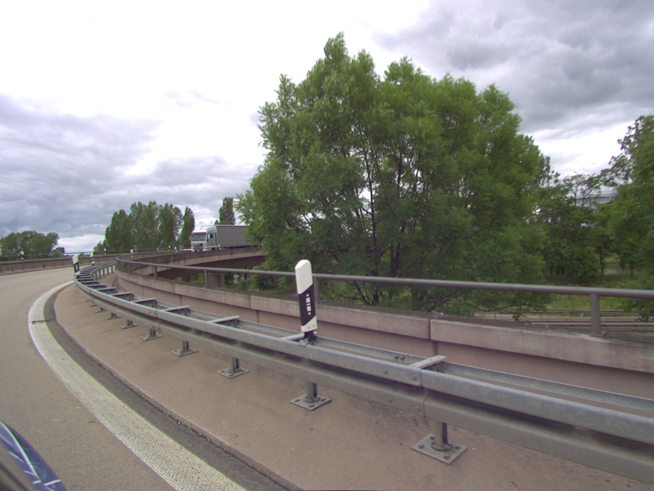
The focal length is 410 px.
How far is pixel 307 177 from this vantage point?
7.32 meters

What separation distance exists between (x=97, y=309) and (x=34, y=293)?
7607 millimetres

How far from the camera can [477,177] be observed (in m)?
7.82

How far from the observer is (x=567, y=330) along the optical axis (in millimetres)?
21279

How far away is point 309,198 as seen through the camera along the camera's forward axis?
6818mm

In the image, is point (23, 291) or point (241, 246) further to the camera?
point (241, 246)

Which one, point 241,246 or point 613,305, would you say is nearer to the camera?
point 613,305

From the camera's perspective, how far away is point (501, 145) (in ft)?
28.8

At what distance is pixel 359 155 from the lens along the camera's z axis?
280 inches

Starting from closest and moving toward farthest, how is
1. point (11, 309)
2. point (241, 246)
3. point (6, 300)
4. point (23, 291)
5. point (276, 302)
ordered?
point (11, 309) < point (6, 300) < point (23, 291) < point (241, 246) < point (276, 302)

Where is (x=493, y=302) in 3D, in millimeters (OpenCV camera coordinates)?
(3003, 1002, 7222)

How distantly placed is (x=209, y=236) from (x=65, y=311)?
156 ft

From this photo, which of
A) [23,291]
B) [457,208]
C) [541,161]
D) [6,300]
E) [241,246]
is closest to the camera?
[457,208]

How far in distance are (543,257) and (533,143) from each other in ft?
9.15

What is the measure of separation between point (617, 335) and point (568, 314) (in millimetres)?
22735

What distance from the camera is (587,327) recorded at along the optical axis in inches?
777

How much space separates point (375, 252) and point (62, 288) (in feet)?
47.3

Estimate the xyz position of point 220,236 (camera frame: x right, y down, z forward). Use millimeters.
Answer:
(-14356, -1167, 55653)

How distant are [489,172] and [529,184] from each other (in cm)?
143

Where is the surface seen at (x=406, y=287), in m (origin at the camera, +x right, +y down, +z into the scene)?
(1.63, 0.84, 8.34)

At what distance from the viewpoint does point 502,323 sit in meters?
22.5

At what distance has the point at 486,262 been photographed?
24.7 ft

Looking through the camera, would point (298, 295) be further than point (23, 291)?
Yes
